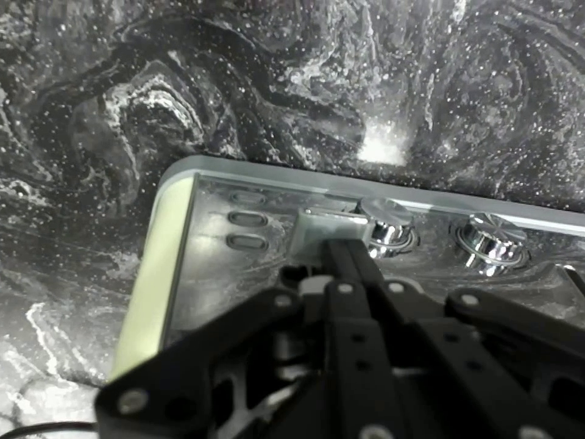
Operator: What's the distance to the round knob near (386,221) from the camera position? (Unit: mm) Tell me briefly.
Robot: I'd say 206 millimetres.
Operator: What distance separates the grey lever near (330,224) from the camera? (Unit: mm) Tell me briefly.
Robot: That's 167 millimetres.
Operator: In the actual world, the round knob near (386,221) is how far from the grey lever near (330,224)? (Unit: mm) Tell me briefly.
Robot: About 48 millimetres, straight-line.
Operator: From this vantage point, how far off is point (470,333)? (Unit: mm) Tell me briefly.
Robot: About 103 millimetres.
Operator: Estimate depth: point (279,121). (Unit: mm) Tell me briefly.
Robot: Roughly 240 millimetres.
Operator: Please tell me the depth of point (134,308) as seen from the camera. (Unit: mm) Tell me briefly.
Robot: Maybe 155 millimetres.
